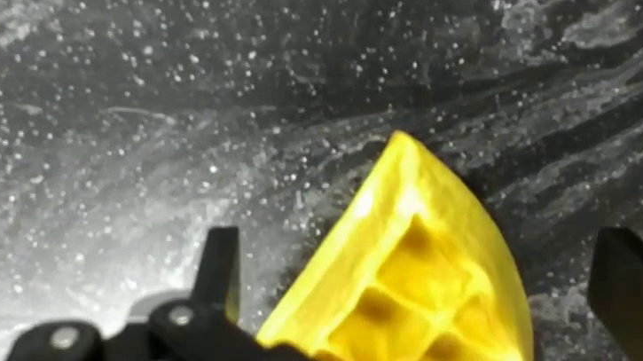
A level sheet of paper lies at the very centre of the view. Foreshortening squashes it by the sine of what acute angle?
68 deg
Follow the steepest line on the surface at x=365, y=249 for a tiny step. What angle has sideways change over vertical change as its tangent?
30 deg
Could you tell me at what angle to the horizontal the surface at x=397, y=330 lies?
8 deg
